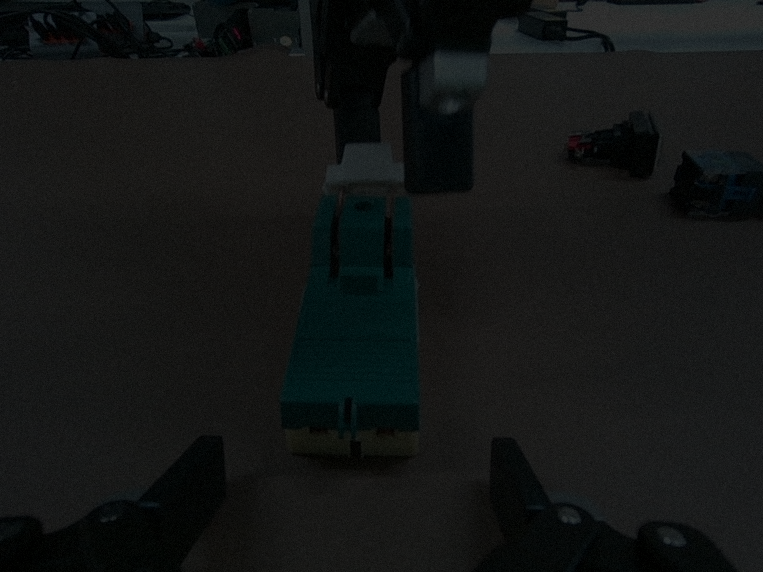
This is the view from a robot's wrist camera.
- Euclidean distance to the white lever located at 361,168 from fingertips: 130 mm
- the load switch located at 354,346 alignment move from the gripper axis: 0 mm left, then 44 mm up
